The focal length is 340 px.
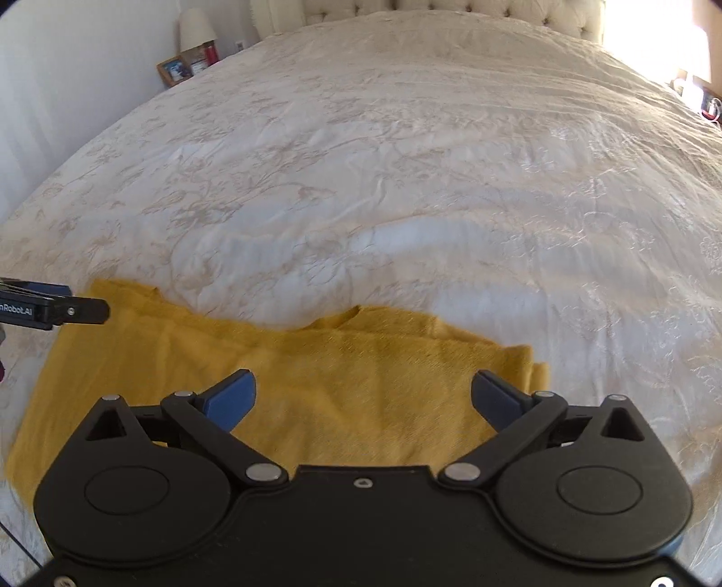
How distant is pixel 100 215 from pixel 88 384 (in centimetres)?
31.3

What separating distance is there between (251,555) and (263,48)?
1411 mm

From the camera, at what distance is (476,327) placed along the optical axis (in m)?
0.210

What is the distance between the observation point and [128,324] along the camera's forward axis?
24.0 cm

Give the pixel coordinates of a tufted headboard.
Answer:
[451,4]

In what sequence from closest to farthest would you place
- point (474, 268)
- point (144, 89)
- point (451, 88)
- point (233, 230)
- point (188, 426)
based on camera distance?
point (188, 426), point (474, 268), point (233, 230), point (451, 88), point (144, 89)

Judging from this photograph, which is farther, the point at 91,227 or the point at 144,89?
the point at 144,89

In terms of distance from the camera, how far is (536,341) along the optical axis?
0.654 feet

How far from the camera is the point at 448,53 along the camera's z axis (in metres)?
0.747

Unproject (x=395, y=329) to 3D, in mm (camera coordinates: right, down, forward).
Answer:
(18, 19, 209)

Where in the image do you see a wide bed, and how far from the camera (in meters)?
(406, 158), 0.350 meters

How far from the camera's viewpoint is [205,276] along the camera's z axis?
0.272 m

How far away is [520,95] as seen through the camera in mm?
503

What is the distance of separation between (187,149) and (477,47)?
85.2 cm

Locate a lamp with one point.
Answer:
[194,30]

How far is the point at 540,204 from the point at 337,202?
197mm

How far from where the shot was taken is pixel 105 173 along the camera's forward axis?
49.0 centimetres

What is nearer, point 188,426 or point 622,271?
point 188,426

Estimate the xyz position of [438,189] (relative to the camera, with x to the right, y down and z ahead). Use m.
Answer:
(0.070, -0.106, 0.307)

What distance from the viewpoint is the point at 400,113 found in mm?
456
